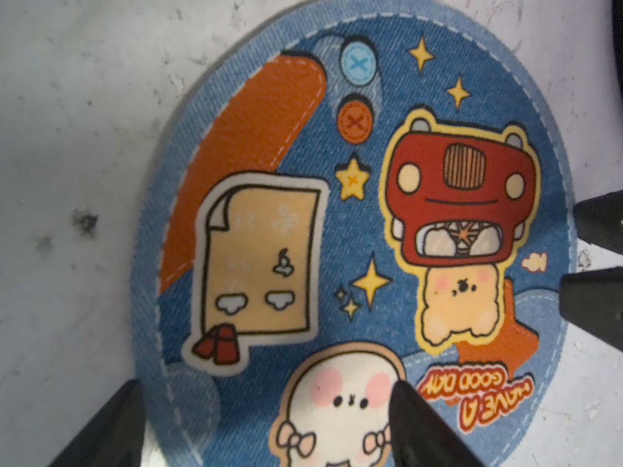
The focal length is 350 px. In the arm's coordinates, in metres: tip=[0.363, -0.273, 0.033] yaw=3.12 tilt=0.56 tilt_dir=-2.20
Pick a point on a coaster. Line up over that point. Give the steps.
Coaster: at (354, 254)
Where the gripper would land: (261, 380)
Error right in the picture ~ 0.032 m
Error up in the picture ~ 0.034 m
Picture right, in the arm's axes = (cos(yaw), sin(yaw)) = (cos(3.12), sin(3.12)) = (-1.000, 0.022)
Picture up, in the arm's axes = (-sin(yaw), cos(yaw)) = (-0.022, -1.000)
Move = error right * picture right + error up * picture up = 0.032 * (-1.000, 0.022) + 0.034 * (-0.022, -1.000) = (-0.033, -0.033) m
Target = tip + move = (0.363, -0.273) + (-0.033, -0.033) = (0.330, -0.306) m
Distance to move = sqrt((-0.033)**2 + (-0.033)**2) = 0.047 m
Lined up before the move (within 0.02 m)? 0.047 >= 0.02, so no
